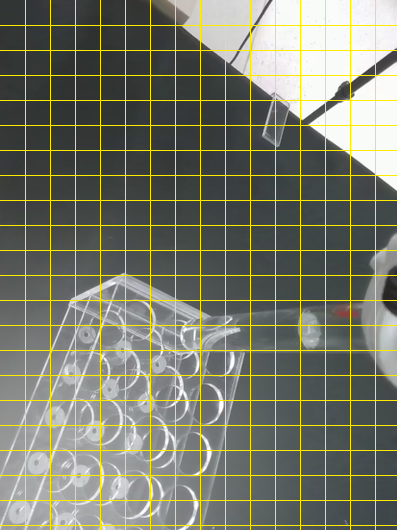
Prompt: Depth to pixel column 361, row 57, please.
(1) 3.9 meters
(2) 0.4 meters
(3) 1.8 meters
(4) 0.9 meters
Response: 3

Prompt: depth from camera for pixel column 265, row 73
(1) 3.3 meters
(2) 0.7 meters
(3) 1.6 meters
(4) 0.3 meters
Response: 3

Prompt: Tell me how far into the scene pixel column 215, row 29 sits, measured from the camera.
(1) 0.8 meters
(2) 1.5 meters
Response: 2

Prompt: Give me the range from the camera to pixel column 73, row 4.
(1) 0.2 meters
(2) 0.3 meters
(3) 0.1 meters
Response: 2

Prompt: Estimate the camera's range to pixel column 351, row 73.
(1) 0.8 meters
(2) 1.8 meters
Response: 2

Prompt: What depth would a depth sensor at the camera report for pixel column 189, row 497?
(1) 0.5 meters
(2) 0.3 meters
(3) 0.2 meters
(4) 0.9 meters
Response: 2

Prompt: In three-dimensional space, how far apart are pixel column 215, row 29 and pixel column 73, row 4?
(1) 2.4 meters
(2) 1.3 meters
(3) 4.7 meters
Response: 2

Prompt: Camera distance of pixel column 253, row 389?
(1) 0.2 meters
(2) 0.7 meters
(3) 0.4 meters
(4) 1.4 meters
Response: 3

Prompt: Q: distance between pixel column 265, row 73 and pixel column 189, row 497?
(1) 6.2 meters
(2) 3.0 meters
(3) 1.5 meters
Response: 3

